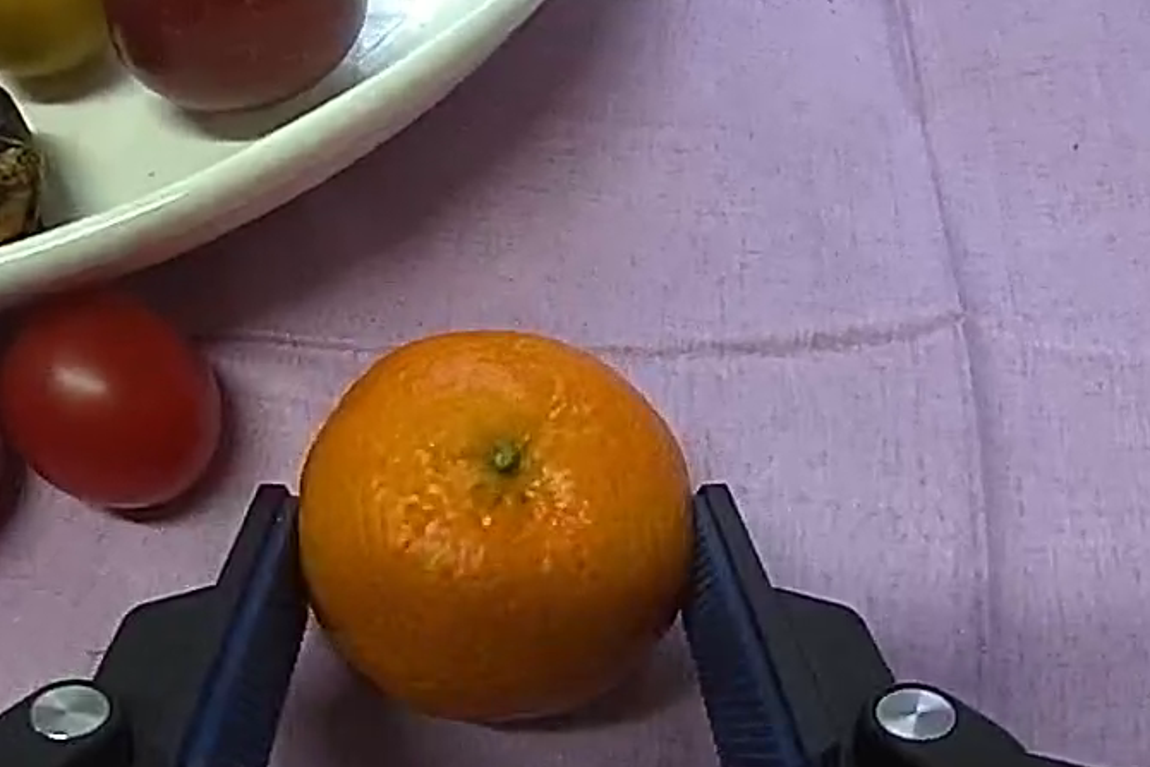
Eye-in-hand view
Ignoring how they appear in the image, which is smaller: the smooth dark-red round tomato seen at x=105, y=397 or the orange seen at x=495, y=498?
The smooth dark-red round tomato.
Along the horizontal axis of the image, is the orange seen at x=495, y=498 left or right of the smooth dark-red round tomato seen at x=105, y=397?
Right.
